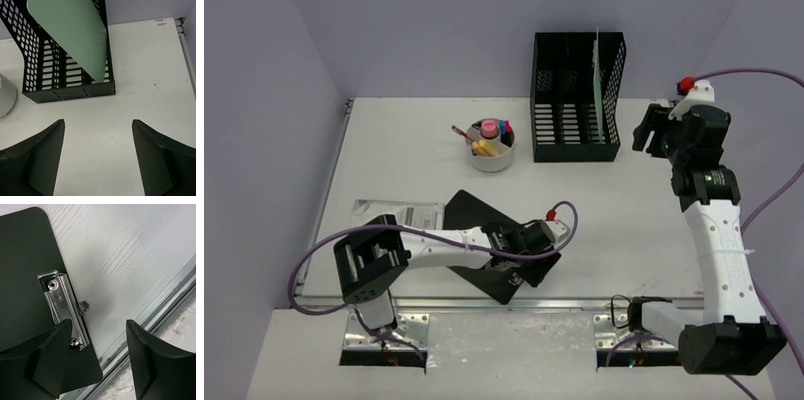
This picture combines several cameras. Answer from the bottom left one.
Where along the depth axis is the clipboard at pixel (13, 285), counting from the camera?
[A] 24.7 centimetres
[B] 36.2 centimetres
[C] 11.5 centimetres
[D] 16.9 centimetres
D
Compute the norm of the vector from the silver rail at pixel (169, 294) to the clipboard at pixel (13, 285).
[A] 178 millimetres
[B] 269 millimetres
A
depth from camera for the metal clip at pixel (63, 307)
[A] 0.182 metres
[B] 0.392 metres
A
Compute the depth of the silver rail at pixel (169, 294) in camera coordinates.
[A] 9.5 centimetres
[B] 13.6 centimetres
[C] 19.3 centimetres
C
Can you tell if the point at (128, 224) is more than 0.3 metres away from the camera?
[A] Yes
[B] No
B
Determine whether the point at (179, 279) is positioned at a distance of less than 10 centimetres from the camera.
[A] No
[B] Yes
A
